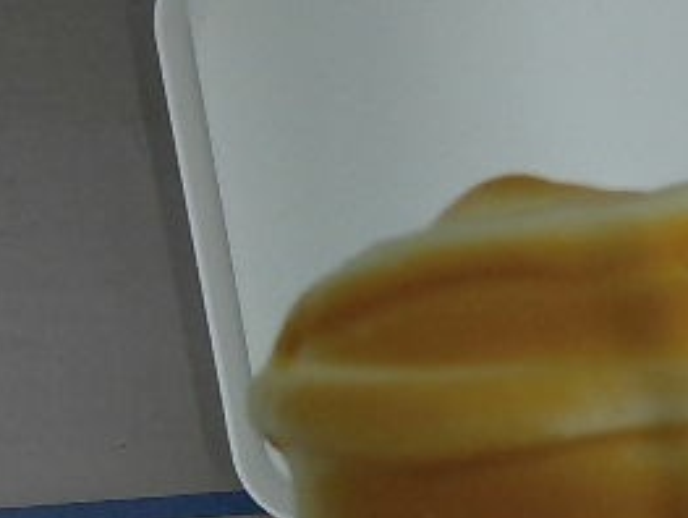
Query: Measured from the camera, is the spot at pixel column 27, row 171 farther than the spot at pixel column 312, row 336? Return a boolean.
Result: true
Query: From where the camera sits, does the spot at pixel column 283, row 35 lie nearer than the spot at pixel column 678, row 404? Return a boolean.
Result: false
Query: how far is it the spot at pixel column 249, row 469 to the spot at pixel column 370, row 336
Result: 34 cm
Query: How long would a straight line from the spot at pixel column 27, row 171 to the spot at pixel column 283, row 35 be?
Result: 11 cm
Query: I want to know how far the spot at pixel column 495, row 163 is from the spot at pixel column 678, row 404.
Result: 33 cm
